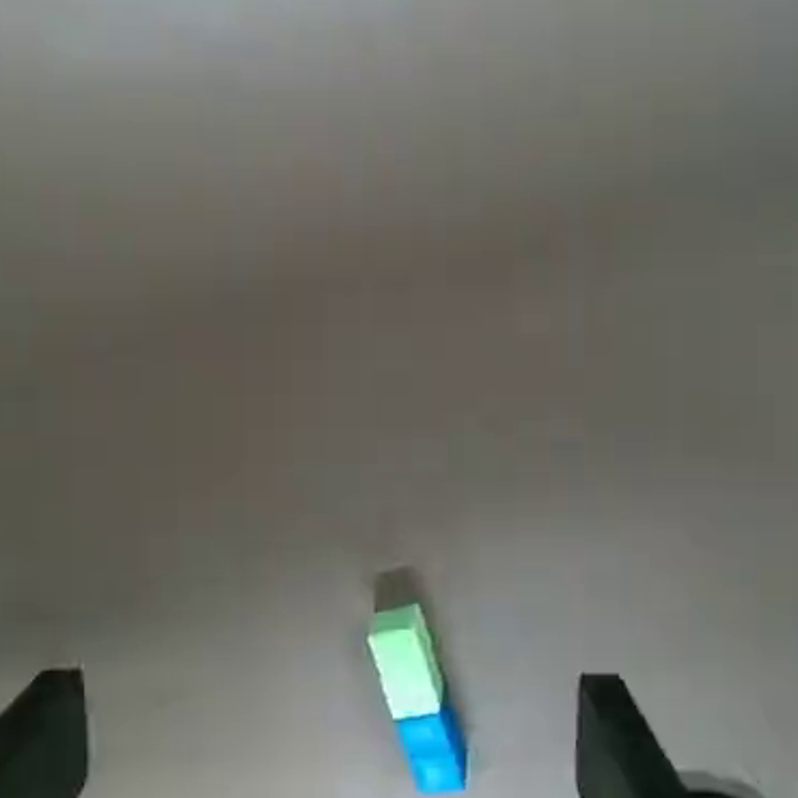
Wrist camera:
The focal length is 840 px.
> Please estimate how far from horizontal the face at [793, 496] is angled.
About 0 degrees
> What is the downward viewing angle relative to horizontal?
About 73 degrees
